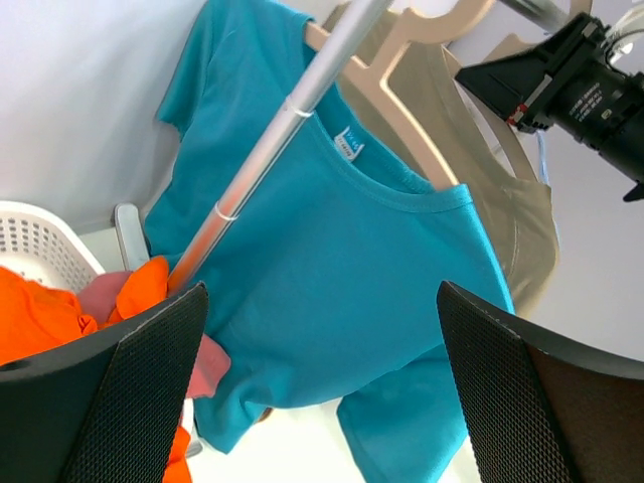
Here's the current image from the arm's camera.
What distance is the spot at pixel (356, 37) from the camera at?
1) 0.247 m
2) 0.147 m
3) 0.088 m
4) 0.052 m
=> 1
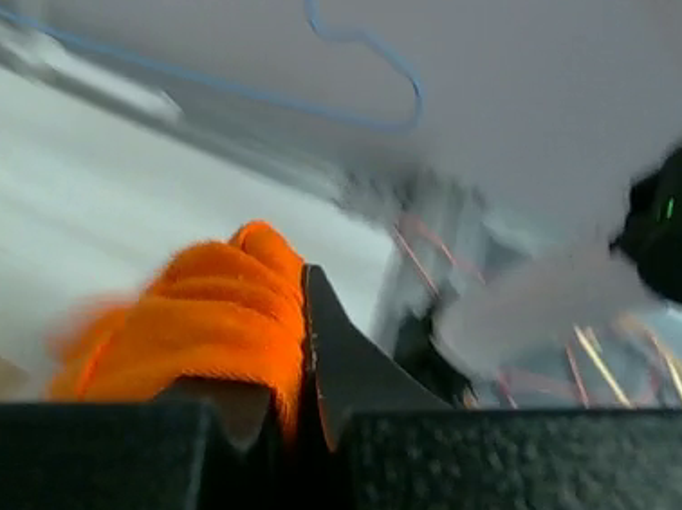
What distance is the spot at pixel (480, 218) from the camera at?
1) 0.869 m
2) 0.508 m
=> 1
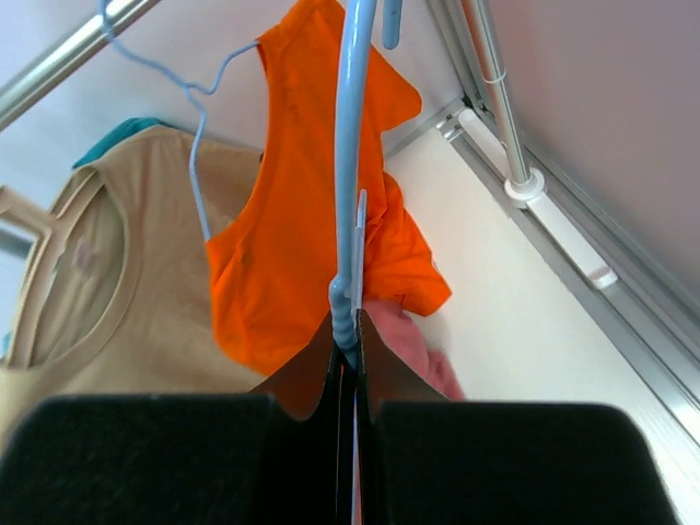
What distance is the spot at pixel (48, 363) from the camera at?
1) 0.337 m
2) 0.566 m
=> 1
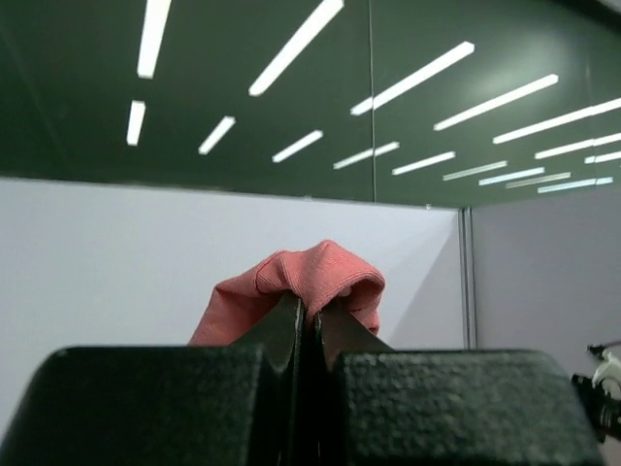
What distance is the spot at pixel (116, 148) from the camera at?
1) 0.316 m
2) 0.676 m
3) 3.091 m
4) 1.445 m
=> 2
